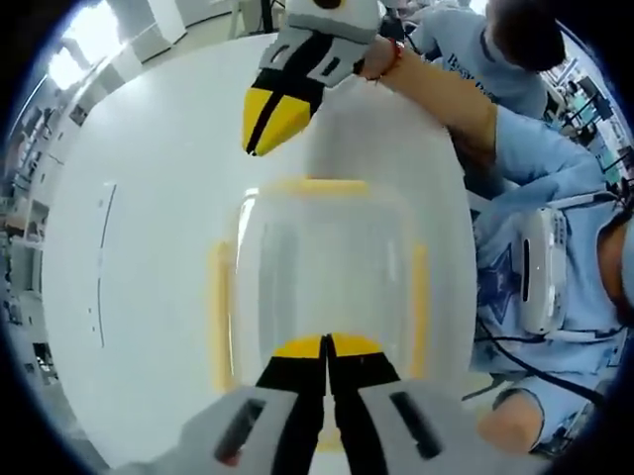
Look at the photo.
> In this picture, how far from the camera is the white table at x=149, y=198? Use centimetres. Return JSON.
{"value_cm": 21.8}
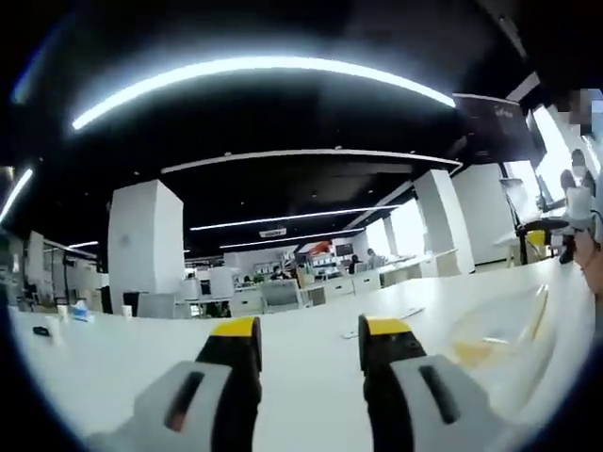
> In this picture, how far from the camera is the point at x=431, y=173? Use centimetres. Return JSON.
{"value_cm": 380.7}
